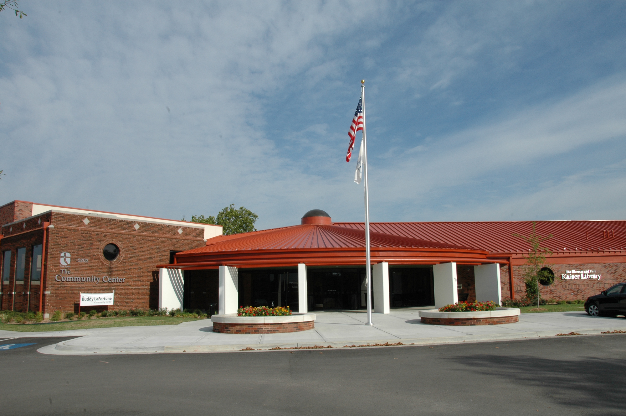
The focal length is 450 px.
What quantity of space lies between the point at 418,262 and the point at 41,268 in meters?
18.9

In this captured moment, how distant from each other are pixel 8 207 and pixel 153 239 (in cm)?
1000

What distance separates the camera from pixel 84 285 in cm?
2323

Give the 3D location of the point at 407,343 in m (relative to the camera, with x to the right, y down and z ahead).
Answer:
(2.60, 3.72, 12.27)

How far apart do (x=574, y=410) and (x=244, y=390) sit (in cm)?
482

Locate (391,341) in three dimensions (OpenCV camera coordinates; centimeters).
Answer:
(220, 374, 1248)

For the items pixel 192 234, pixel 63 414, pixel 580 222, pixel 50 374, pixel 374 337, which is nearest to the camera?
pixel 63 414

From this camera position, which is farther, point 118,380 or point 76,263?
point 76,263

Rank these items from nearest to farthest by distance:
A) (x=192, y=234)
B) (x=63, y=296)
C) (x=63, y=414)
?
(x=63, y=414) → (x=63, y=296) → (x=192, y=234)

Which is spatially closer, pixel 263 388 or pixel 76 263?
pixel 263 388

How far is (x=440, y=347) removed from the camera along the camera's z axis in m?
11.4

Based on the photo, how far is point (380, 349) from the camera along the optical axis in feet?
37.6

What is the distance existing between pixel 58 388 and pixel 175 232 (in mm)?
20902

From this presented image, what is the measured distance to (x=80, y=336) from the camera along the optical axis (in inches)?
592

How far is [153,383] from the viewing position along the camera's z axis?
312 inches

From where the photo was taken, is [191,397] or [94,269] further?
[94,269]

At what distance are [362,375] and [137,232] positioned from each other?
67.9 feet

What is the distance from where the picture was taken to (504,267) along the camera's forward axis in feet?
89.4

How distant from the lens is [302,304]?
20391 millimetres

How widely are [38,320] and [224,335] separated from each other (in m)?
12.0

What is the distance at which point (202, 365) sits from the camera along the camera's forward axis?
970cm

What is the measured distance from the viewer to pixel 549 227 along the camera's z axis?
34.1m

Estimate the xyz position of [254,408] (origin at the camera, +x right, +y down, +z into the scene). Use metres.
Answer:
(-0.82, 2.83, 6.31)
